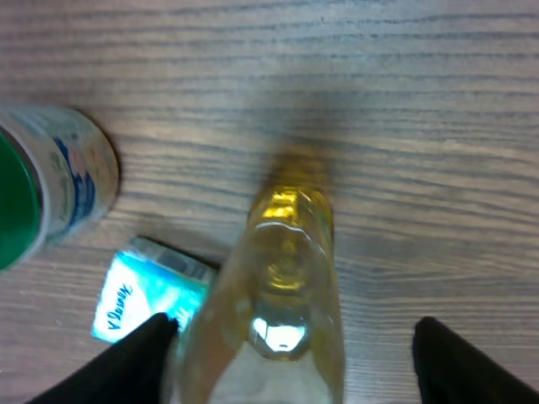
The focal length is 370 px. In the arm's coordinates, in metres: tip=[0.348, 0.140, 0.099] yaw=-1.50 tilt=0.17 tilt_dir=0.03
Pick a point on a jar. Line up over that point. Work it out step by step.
Jar: pixel (32, 156)
Going straight down, the gripper lands at: (303, 213)
Offset right in the picture ≈ -0.102 m
Offset up in the picture ≈ 0.038 m
Picture right, in the arm's axes = (cos(yaw), sin(yaw)) = (cos(-1.50), sin(-1.50)) = (0.071, -0.997)
Picture up, in the arm's axes = (-sin(yaw), cos(yaw)) = (0.997, 0.071)
Move = offset right * picture right + offset up * picture up = -0.102 * (0.071, -0.997) + 0.038 * (0.997, 0.071) = (0.031, 0.104) m
Target = tip + move = (0.348, 0.140) + (0.031, 0.104) = (0.379, 0.244) m
Length of the move = sqrt(0.031^2 + 0.104^2) = 0.109 m
Lined up before the move (within 0.02 m)? 0.109 >= 0.02, so no
